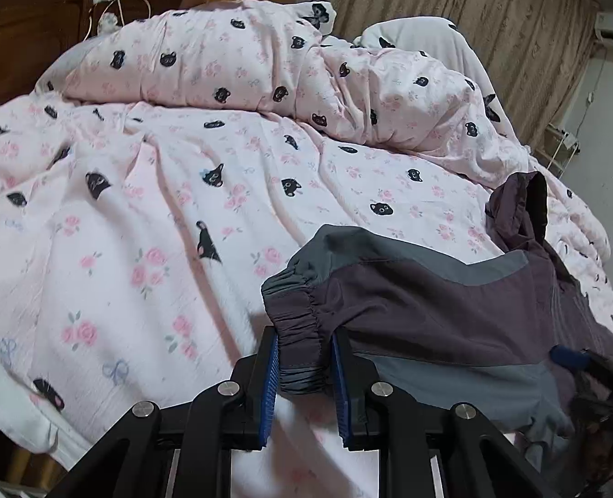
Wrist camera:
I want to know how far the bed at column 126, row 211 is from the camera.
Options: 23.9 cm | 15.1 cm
15.1 cm
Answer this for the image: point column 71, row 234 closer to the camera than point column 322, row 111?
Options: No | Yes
Yes
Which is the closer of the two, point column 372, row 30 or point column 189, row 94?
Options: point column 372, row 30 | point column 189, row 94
point column 189, row 94
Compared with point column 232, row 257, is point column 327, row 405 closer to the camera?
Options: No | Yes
Yes
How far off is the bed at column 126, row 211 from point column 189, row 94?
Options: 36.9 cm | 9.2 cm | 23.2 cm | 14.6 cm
36.9 cm
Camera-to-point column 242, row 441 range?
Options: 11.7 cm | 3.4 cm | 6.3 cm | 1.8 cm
6.3 cm
